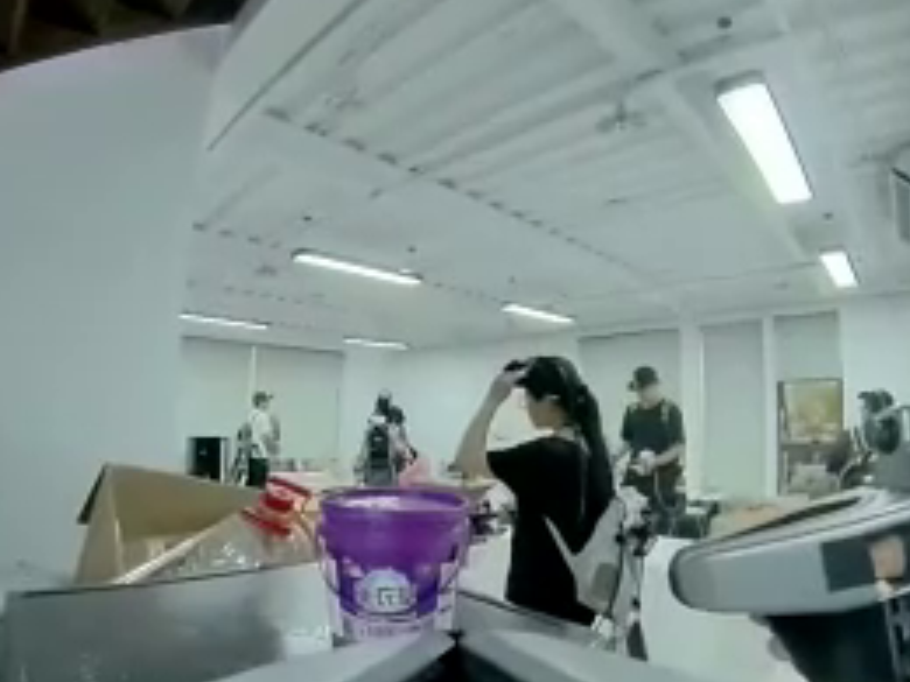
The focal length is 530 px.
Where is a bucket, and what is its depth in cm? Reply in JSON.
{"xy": [393, 554], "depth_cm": 49.5}
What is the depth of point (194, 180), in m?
1.667
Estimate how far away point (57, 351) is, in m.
1.327
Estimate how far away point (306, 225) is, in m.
4.012
